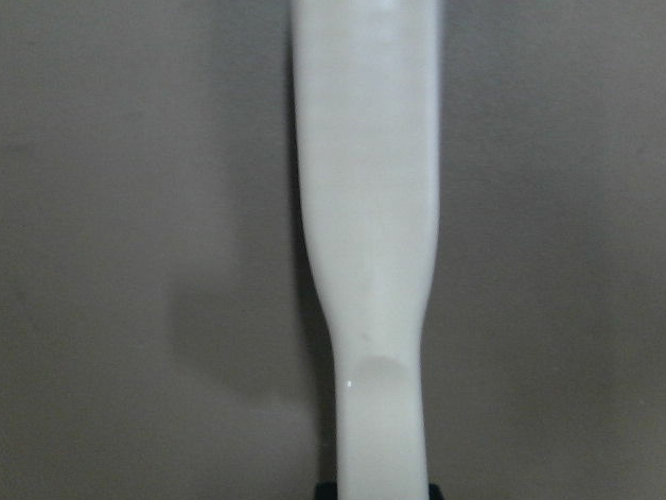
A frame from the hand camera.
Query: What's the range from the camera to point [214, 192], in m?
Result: 0.196 m.
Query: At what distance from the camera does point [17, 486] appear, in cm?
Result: 20.6 cm.
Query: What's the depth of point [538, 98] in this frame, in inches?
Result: 7.5 in.
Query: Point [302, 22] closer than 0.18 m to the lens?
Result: Yes.
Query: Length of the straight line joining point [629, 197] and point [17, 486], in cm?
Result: 27.7 cm.
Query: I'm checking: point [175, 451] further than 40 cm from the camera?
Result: No.
